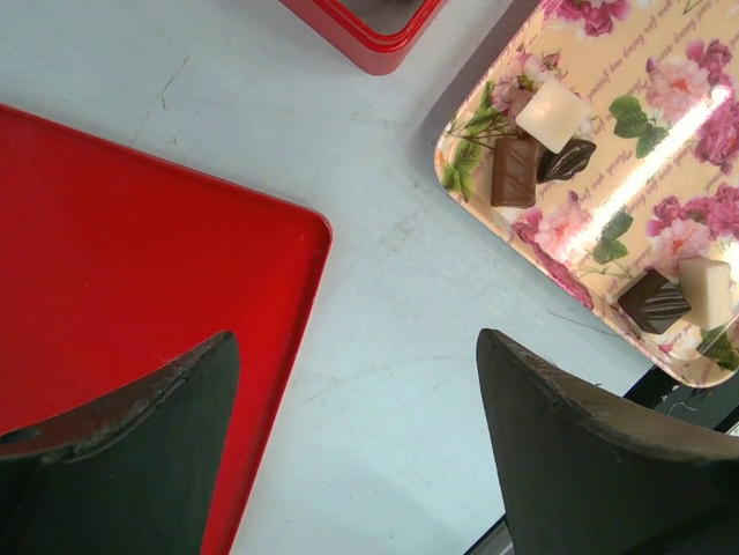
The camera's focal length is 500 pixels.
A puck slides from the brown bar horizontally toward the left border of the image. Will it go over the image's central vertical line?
Yes.
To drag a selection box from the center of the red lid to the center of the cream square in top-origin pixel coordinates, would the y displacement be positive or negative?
Negative.
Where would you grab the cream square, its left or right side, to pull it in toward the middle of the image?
Left.
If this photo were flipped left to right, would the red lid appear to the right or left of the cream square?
Right.
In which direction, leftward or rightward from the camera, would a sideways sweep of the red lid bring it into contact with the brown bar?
Rightward.
